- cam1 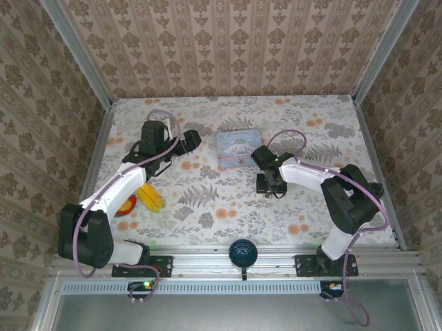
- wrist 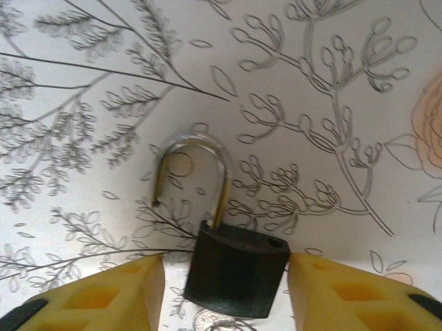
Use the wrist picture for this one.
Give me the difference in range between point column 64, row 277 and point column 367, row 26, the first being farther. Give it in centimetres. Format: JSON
{"estimate_cm": 2.5}
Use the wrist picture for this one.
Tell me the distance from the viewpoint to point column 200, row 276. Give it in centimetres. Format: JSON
{"estimate_cm": 9.4}
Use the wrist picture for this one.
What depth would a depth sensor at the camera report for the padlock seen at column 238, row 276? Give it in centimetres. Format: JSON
{"estimate_cm": 8.9}
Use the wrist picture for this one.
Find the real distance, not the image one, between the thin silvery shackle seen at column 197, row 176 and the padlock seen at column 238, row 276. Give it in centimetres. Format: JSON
{"estimate_cm": 3.6}
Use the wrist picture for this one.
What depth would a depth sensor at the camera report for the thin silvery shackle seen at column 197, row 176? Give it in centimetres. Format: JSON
{"estimate_cm": 9.3}
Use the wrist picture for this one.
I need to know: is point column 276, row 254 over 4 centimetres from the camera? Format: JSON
{"estimate": true}
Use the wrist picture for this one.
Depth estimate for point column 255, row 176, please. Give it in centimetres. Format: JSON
{"estimate_cm": 9.3}
